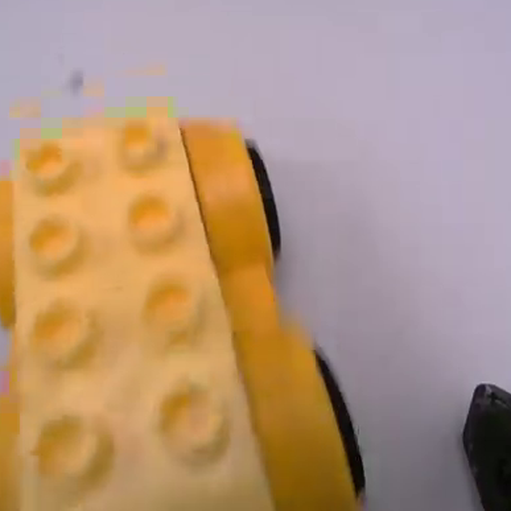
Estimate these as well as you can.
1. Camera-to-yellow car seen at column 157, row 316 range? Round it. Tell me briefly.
About 3 in from the camera.
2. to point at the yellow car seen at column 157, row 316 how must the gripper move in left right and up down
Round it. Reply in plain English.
0 in left and 1 in up to line up with the yellow car seen at column 157, row 316.
